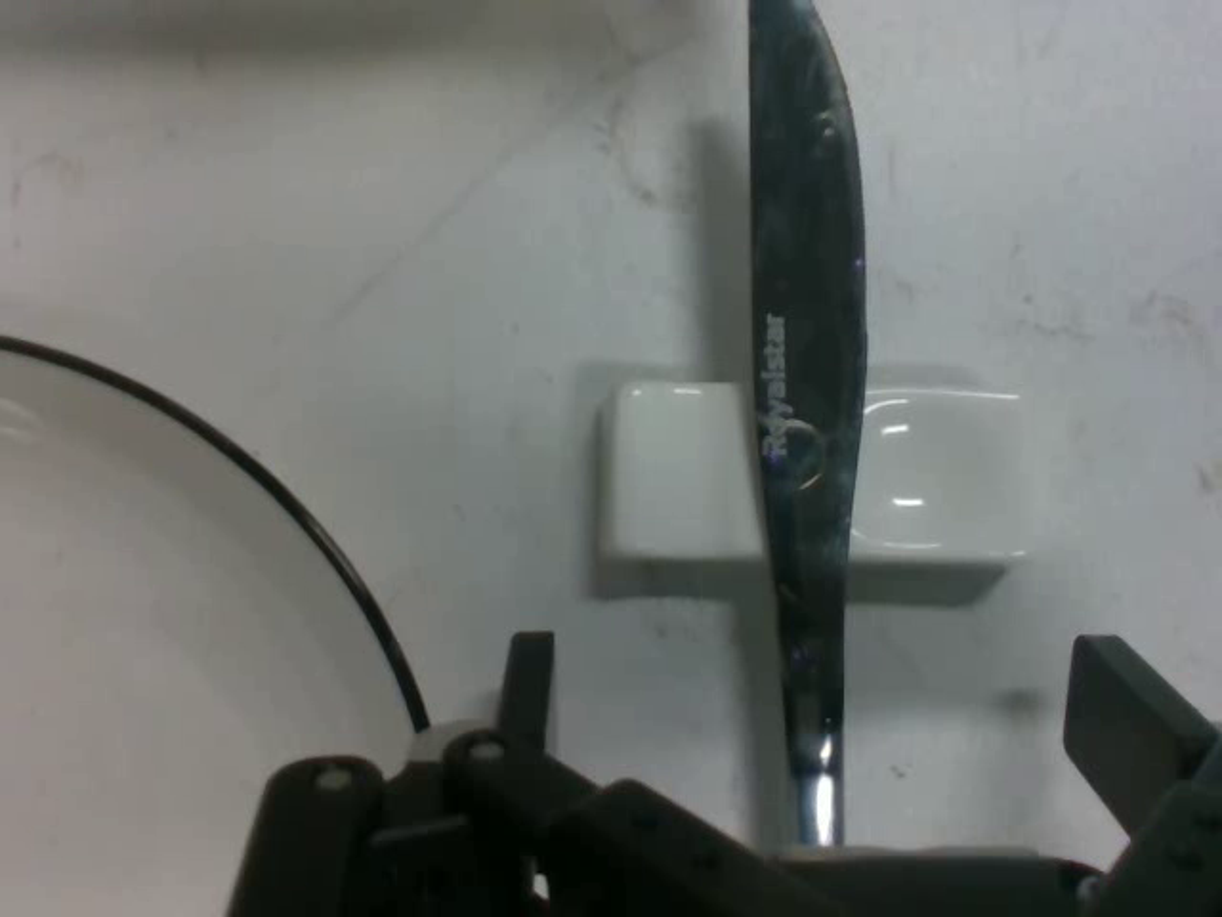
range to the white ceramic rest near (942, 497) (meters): 0.19
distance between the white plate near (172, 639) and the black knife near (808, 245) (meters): 0.12
